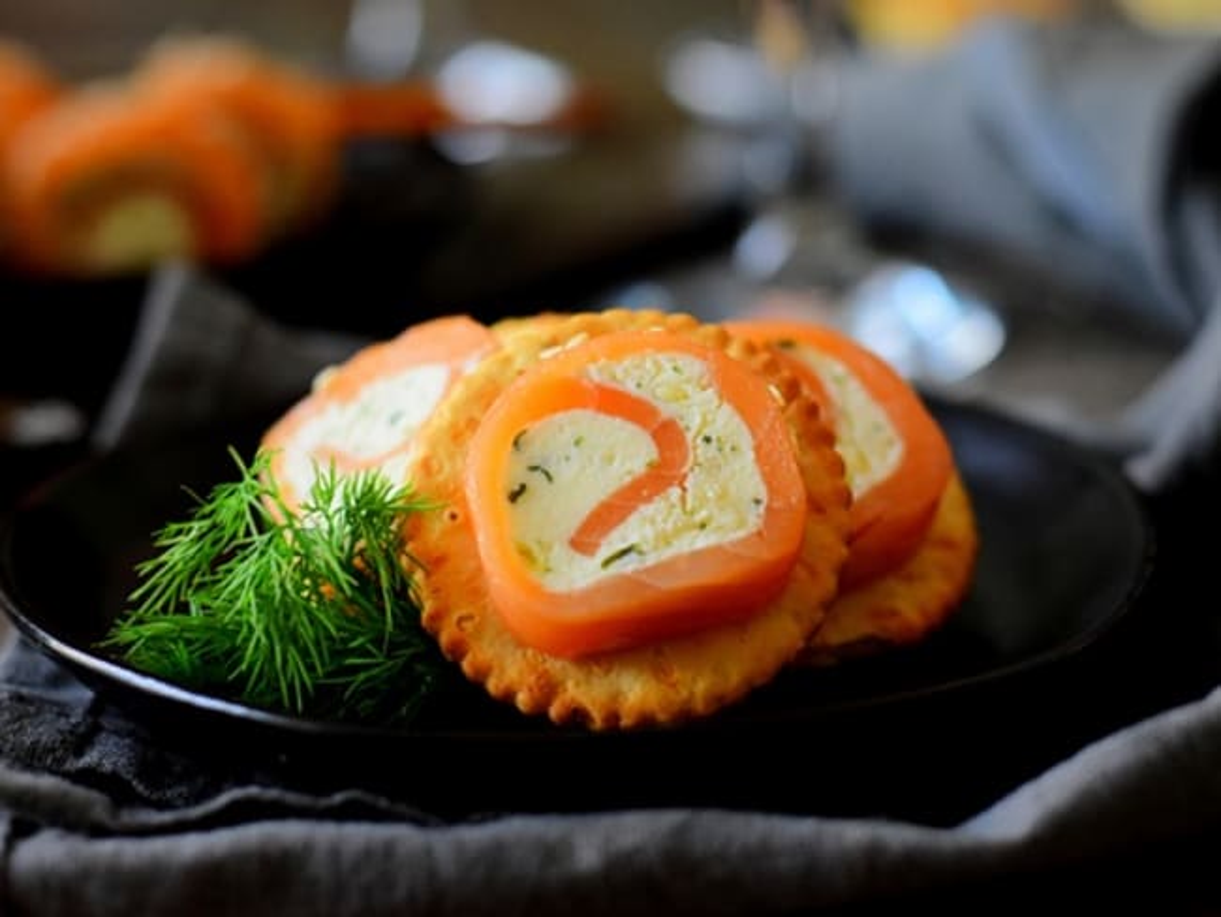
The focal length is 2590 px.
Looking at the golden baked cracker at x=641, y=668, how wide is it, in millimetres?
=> 55 mm.
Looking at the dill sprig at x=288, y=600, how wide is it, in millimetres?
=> 37 mm.
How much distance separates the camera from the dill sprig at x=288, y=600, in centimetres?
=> 34.4 cm.
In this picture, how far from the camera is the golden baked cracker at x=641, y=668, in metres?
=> 0.332 m.
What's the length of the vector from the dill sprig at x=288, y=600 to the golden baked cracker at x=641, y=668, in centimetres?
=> 4.9 cm.
